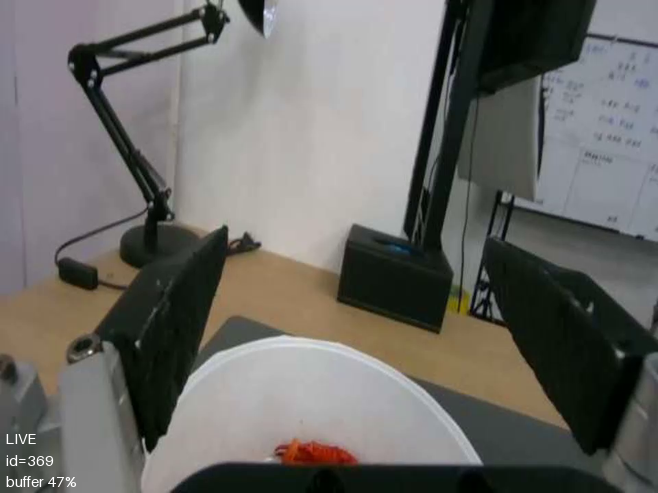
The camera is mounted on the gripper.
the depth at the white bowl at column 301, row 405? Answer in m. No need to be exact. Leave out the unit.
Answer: 0.33
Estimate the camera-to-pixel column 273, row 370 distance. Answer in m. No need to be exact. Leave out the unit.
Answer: 0.32
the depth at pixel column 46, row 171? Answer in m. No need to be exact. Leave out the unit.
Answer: 0.79
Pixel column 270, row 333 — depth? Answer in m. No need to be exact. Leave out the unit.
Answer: 0.50
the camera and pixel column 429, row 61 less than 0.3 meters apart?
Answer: nope
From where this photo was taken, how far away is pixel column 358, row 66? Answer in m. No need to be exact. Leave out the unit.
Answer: 0.70
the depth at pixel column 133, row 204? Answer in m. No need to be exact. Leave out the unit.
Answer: 0.76
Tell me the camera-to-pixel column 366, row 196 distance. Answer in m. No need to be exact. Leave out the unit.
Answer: 0.75
